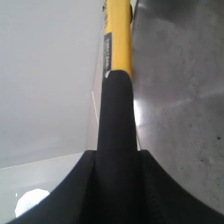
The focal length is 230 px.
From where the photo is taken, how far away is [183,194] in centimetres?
7.8

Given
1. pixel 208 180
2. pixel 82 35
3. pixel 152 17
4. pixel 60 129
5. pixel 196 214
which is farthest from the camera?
pixel 60 129

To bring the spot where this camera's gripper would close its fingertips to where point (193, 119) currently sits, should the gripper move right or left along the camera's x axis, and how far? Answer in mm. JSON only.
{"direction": "right", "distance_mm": 53}

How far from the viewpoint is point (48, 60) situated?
528 millimetres

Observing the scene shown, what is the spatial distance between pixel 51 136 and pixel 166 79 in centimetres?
105.5

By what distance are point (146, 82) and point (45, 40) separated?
1.011ft

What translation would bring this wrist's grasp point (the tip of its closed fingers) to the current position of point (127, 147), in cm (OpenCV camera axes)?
(0.4, -1.5, -3.0)

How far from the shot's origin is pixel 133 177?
0.287 feet

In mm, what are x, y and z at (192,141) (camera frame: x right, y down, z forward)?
(57, 21, 164)

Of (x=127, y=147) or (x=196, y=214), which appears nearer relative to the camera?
(x=196, y=214)

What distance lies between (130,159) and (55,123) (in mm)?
937

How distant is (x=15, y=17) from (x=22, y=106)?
40.2 centimetres

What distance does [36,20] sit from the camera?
0.402 m

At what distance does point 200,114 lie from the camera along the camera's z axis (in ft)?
0.488

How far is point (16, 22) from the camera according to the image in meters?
0.396

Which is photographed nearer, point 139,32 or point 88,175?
point 88,175

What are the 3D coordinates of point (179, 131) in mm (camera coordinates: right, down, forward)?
(53, 15, 180)

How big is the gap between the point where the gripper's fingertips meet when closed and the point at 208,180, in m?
0.067

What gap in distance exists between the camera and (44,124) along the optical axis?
0.967 meters

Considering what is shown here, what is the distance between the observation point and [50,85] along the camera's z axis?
649 millimetres

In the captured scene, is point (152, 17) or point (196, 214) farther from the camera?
point (152, 17)

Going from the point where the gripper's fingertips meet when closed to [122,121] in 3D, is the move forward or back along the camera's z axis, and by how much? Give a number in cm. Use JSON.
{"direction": "back", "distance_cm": 2.5}

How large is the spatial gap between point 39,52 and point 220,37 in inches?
17.26

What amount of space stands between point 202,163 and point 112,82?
0.295 ft

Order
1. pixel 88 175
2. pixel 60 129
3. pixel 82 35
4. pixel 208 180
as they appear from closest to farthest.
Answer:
pixel 88 175, pixel 208 180, pixel 82 35, pixel 60 129

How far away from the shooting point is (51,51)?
1.625 feet

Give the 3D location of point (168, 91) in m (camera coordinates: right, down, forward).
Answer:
(0.047, -0.017, 0.188)
